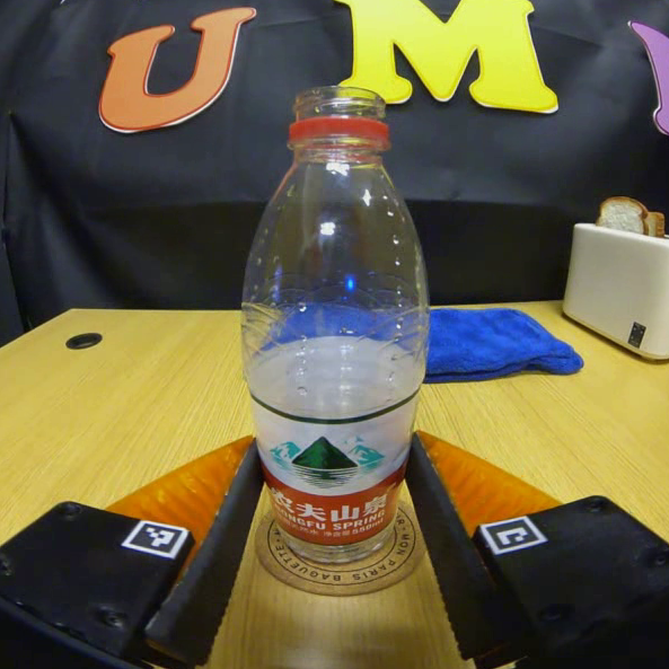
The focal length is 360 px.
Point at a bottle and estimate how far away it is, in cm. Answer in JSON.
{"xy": [333, 300], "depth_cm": 8.4}
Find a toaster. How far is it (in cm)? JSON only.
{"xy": [639, 278], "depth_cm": 28.7}
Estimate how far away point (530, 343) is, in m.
0.320
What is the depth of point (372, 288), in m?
0.085
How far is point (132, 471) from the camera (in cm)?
17.6
